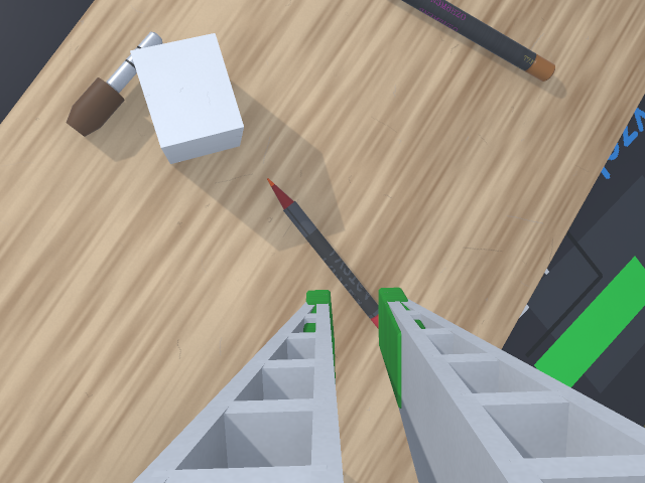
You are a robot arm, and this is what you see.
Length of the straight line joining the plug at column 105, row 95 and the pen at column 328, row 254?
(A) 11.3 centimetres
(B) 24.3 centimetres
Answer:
(A)
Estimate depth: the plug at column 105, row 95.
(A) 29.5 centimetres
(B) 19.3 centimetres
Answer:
(B)
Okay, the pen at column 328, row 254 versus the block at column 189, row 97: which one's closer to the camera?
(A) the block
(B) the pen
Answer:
(A)
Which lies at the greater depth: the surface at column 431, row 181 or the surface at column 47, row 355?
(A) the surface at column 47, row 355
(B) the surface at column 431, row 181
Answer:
(B)
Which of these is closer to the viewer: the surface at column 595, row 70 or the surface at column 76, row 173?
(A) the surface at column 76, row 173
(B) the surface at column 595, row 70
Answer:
(A)
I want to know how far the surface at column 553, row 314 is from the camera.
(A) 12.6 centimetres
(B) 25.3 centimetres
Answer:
(B)
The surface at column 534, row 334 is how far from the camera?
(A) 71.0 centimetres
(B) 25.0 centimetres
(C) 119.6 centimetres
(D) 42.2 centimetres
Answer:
(B)
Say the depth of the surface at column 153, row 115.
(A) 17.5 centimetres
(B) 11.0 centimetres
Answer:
(A)
